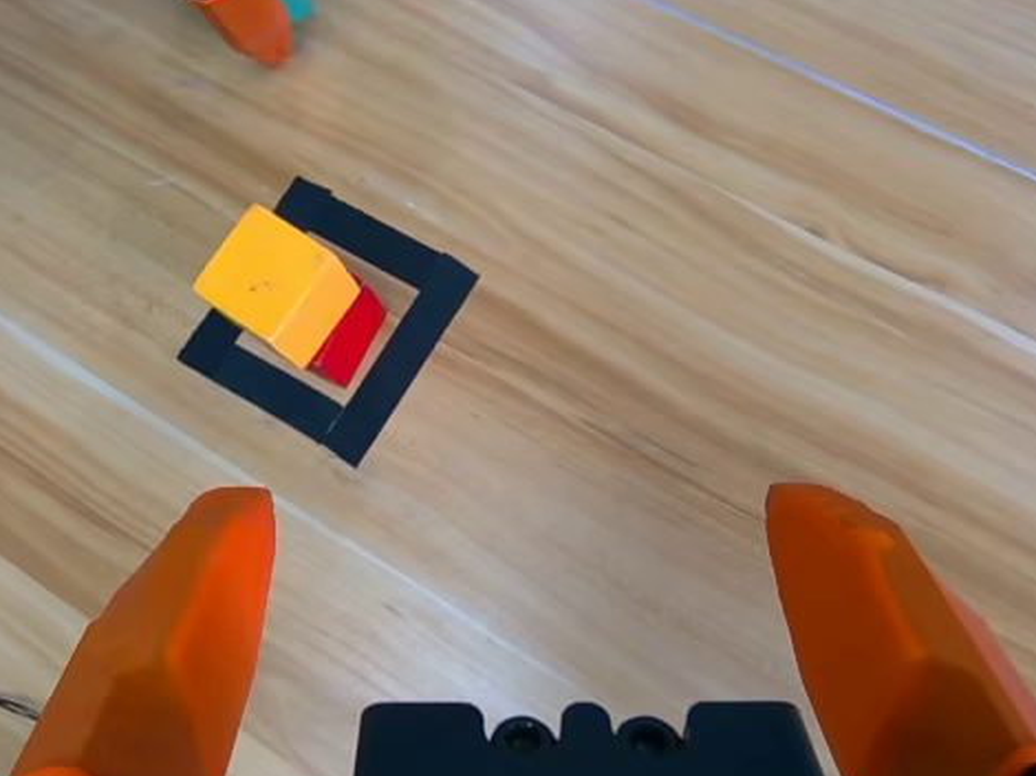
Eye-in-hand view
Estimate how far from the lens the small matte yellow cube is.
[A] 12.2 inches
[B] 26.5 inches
A

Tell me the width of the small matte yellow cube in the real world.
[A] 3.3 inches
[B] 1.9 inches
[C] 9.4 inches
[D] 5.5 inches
B

